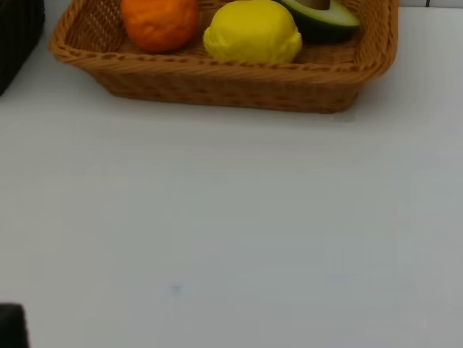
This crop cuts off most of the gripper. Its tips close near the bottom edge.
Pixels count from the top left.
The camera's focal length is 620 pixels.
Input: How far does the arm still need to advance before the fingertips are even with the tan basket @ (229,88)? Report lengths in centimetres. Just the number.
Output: 42.2
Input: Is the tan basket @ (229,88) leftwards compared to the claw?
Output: Yes.
